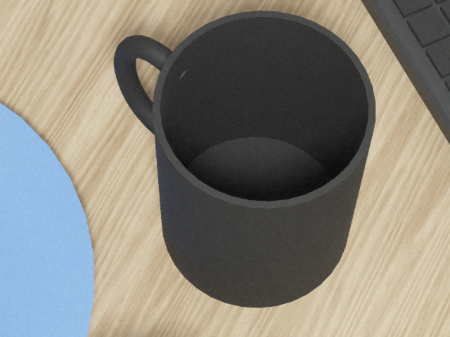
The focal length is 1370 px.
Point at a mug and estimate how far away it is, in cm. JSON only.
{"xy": [254, 142], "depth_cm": 66.3}
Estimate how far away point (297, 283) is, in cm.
61.3
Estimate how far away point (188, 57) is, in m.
0.567
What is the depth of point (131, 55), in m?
0.585
